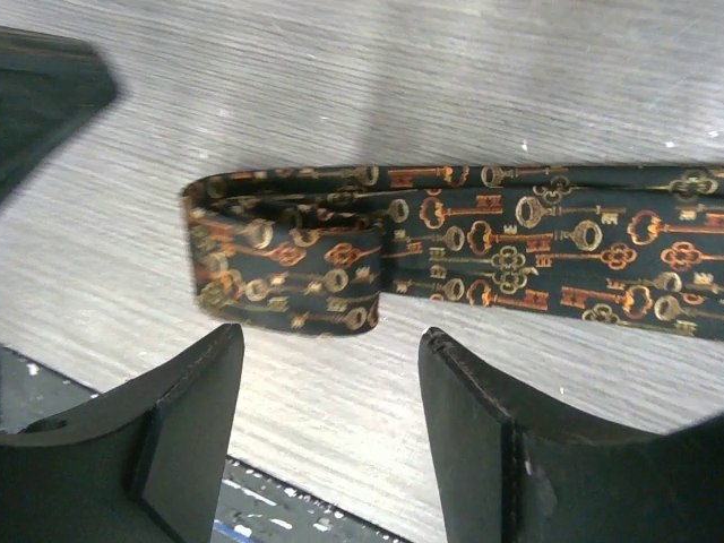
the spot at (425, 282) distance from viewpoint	8 inches
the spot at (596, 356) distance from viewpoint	8 inches
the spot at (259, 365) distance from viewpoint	10 inches
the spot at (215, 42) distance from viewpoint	8 inches
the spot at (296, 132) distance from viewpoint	8 inches
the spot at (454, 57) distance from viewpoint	7 inches
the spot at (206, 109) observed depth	8 inches
